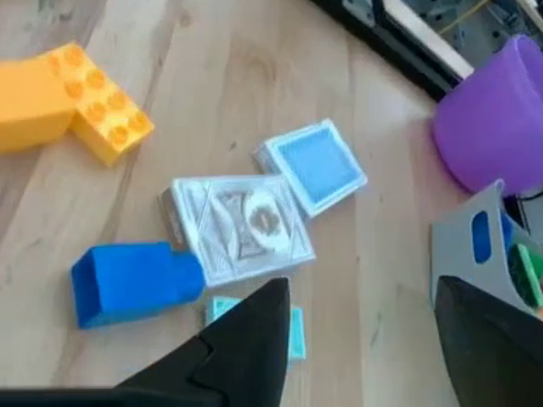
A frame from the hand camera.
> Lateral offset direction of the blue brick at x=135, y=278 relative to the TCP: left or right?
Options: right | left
left
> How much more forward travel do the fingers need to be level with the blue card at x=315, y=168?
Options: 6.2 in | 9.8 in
9.8 in
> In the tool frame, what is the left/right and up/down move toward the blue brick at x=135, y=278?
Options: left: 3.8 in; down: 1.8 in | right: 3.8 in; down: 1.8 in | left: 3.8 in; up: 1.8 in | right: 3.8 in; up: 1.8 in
left: 3.8 in; down: 1.8 in
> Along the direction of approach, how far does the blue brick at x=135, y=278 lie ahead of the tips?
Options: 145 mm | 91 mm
91 mm
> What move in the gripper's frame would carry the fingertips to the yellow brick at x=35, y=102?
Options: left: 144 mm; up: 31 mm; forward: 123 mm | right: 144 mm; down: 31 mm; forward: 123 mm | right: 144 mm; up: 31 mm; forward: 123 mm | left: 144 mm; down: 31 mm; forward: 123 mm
left: 144 mm; up: 31 mm; forward: 123 mm
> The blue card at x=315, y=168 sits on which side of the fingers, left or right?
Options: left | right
left
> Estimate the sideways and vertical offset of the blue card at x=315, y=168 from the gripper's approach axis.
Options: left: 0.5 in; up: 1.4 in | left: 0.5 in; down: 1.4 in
left: 0.5 in; down: 1.4 in
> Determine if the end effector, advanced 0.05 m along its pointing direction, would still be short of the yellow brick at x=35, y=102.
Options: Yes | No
Yes
